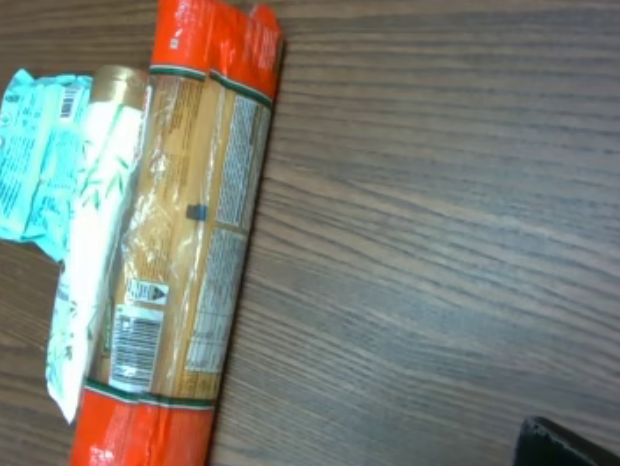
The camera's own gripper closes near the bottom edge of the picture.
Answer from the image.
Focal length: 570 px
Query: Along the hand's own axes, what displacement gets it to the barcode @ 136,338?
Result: 0.054 m to the left, then 0.105 m down, then 0.184 m forward
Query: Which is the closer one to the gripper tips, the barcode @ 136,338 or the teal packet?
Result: the barcode
